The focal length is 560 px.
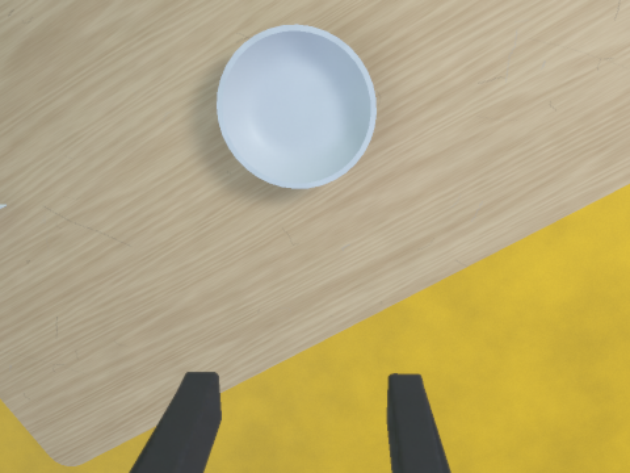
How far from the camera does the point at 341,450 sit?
15.24 inches

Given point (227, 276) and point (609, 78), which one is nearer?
point (609, 78)

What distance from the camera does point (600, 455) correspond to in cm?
37.1

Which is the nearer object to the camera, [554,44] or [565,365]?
[554,44]

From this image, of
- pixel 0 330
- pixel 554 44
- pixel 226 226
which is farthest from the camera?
pixel 0 330

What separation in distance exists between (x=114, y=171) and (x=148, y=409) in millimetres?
163

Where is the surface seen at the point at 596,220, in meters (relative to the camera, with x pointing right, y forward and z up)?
(0.167, 0.324, 0.010)

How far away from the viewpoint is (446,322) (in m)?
0.352

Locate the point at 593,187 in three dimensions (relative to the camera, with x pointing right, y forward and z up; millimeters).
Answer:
(162, 317, 28)

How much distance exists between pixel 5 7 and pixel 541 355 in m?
0.375

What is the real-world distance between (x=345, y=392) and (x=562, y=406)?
0.471 feet

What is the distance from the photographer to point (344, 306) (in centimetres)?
35.3

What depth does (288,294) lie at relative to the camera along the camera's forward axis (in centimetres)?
35.4

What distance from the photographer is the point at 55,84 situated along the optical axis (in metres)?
0.328

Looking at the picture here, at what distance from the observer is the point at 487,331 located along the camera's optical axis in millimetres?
351

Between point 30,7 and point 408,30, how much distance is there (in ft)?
0.679

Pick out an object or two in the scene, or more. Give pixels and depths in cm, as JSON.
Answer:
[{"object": "bowl", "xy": [297, 107], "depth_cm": 31.5}]

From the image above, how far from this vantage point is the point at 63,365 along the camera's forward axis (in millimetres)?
384
